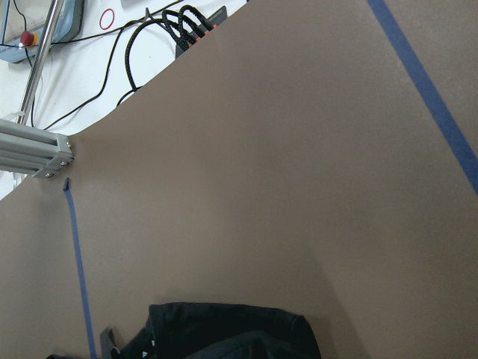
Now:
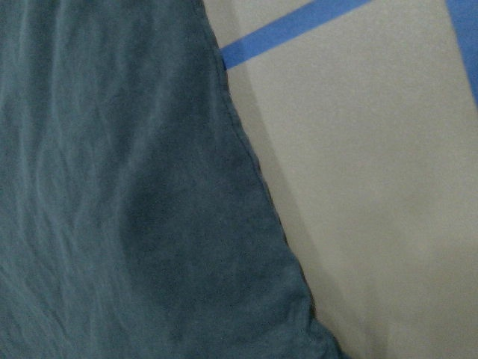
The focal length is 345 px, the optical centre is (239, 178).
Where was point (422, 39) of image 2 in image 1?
out of view
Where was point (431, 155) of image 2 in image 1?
out of view
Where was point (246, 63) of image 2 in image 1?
out of view
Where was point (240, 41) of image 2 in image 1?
out of view
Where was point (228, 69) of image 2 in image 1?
out of view
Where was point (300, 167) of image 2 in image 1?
out of view
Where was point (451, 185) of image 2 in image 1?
out of view
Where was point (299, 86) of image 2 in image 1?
out of view
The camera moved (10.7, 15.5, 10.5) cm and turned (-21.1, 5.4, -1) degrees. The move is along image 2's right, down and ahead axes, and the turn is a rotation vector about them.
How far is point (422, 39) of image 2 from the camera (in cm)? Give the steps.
Match in image 1: out of view, so can't triangulate
Depth by eye ≈ 12.2 cm
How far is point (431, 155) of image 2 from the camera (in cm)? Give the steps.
Match in image 1: out of view, so can't triangulate
Depth by eye ≈ 12.7 cm
